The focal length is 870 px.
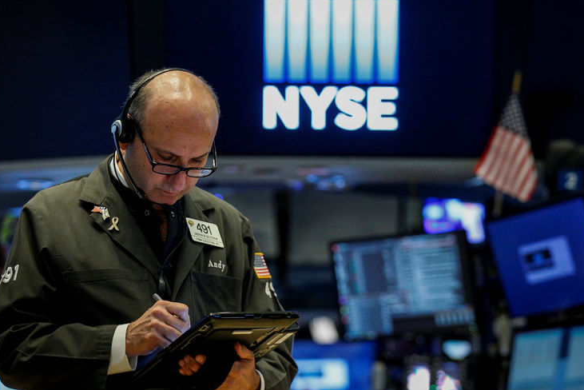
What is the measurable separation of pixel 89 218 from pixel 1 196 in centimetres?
536

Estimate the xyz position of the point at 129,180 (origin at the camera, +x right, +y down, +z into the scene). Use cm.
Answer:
(-42, -4, 227)

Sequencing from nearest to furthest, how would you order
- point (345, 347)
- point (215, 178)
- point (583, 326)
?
point (583, 326) → point (215, 178) → point (345, 347)

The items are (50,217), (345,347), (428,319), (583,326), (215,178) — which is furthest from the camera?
(345,347)

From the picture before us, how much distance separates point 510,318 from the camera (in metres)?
5.28

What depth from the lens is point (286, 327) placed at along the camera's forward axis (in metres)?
2.08

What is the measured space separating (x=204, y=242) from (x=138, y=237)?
20cm

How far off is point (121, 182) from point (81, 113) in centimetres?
176

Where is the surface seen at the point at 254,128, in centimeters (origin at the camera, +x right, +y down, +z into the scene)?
(-18, -32, 415)

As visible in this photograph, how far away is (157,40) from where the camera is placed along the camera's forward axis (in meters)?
4.06

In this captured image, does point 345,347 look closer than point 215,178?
No

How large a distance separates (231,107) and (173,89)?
1.90 m

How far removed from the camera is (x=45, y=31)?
156 inches

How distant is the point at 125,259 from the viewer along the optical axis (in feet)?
7.25

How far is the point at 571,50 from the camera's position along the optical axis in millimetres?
5496

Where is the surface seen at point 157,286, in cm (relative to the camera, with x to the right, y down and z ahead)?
(-34, 23, 224)

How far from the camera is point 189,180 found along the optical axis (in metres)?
2.26

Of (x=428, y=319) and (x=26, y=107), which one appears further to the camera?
(x=428, y=319)

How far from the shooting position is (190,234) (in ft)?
7.66

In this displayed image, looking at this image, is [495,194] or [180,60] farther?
[495,194]

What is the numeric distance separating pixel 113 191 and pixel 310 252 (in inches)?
501

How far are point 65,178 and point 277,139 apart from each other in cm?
258

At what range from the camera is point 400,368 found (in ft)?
20.9
